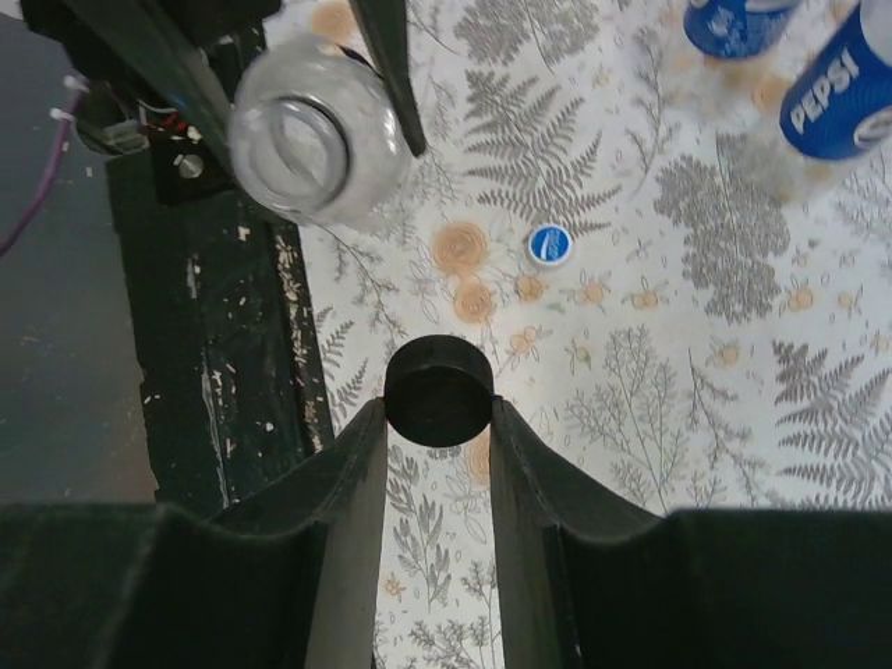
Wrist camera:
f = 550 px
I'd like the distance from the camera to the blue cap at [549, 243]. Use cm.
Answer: about 36.3 cm
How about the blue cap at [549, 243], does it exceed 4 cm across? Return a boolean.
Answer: false
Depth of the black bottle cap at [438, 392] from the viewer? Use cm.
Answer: about 13.7 cm
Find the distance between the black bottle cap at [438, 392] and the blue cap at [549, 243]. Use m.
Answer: about 0.249 m
